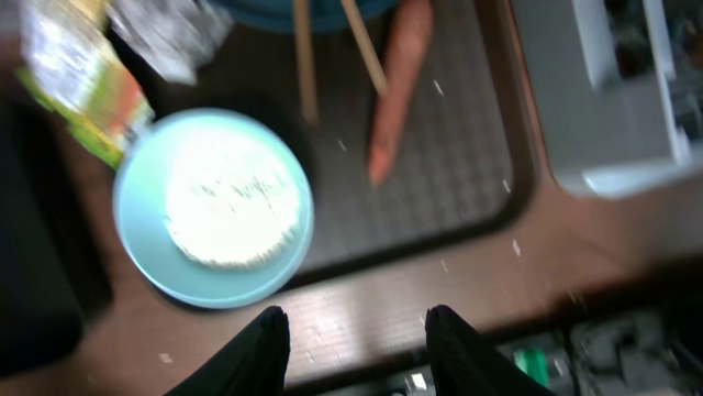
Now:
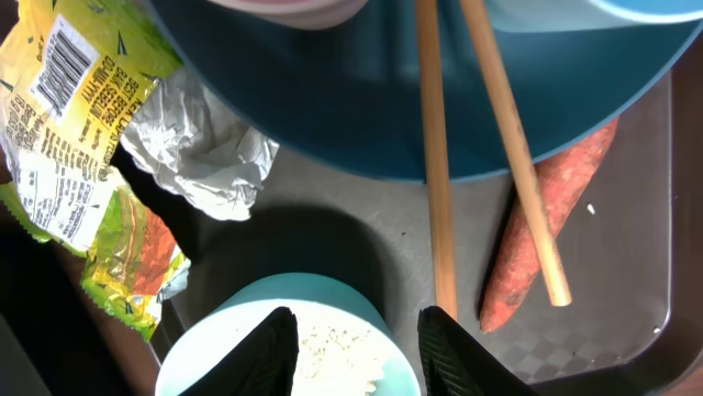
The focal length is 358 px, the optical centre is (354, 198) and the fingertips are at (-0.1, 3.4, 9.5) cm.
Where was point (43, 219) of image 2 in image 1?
[49, 84]
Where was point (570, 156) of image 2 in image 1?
[401, 28]
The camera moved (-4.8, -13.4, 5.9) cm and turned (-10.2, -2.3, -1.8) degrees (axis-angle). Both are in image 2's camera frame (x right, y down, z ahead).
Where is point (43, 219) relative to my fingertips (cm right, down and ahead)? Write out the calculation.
Match in image 1: (49, 84)
Lens distortion: small
Corrected for the turn = (49, 84) rotated by (10.2, 2.3, 1.8) degrees = (55, 4)
Disparity in y = 4 - 219 = -215 px
Pixels from centre = 4 - 198 = -194 px
Depth = (focal length * move down - pixels from centre * move ahead) / disparity = (358 * (-13.4) - (-194) * 5.9) / (-215) = (-4797.2 - (-1144.6)) / (-215) = -3652.6 / (-215) = 17.0 cm
Right of the camera ~ -15.0 cm
Down from the camera ~ 1.0 cm
From the fingertips = (right, down, depth) - fingertips = (-15.0, 1.0, 17.0) - (-0.1, 3.4, 9.5) = (-14.9, -2.4, 7.5) cm
Would the fingertips close on that exact spot? no
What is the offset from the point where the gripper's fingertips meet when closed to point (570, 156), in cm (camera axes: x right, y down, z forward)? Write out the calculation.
Match in image 1: (401, 28)
Lens distortion: small
Corrected for the turn = (401, 28) rotated by (10.2, 2.3, 1.8) degrees = (429, -58)
Disparity in y = -58 - 156 = -214 px
Pixels from centre = -58 - 198 = -256 px
Depth = (focal length * move down - pixels from centre * move ahead) / disparity = (358 * (-13.4) - (-256) * 5.9) / (-214) = (-4797.2 - (-1510.4)) / (-214) = -3286.8 / (-214) = 15.4 cm
Right of the camera = (x - centre x) * depth / focal length = (570 - 354) * 15.4 / 358 = 9.3 cm
Down from the camera = (y - centre y) * depth / focal length = (156 - 198) * 15.4 / 358 = -1.8 cm
From the fingertips = (right, down, depth) - fingertips = (9.3, -1.8, 15.4) - (-0.1, 3.4, 9.5) = (9.4, -5.2, 5.9) cm
Would the fingertips close on that exact spot? no
